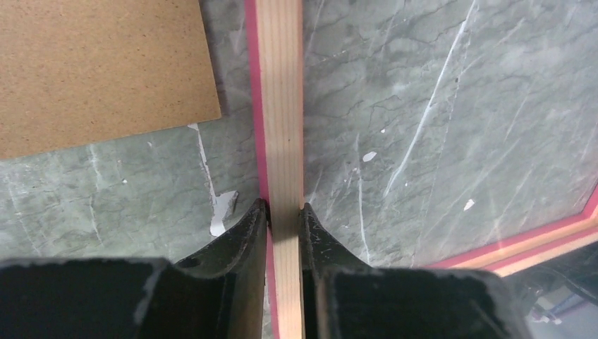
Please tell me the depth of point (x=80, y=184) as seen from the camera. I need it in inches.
About 4.8 inches from the camera.

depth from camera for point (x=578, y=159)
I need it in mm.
Approximately 246 millimeters.

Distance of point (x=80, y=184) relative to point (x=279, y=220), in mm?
Around 84 millimeters, point to point.

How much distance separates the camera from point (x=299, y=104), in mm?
126 millimeters.

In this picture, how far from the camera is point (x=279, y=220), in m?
Approximately 0.144 meters.

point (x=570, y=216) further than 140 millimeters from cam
yes

